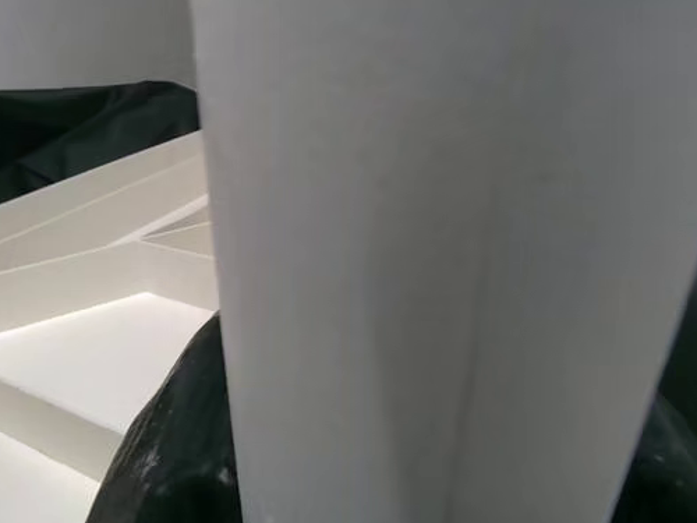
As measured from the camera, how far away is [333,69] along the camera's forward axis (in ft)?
0.167

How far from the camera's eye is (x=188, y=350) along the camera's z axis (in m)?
0.072

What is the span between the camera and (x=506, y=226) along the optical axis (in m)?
0.053

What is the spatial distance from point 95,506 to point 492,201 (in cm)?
5.1

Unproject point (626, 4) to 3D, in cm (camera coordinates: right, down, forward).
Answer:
(2.3, -2.1, 4.6)

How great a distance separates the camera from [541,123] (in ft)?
0.163

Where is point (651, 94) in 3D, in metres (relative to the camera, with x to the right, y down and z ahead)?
(0.027, -0.015, 0.051)

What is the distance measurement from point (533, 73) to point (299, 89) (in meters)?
0.021

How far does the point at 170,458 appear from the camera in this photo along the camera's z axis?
0.191ft

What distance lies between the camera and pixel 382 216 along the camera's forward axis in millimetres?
55

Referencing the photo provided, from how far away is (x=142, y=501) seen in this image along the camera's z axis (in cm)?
5.6

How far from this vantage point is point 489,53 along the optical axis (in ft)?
0.156

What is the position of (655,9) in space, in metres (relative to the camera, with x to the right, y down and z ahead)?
(0.026, -0.021, 0.047)

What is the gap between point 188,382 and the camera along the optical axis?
6.5 centimetres

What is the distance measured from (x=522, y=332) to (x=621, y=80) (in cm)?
2.5

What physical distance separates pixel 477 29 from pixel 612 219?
0.023 m
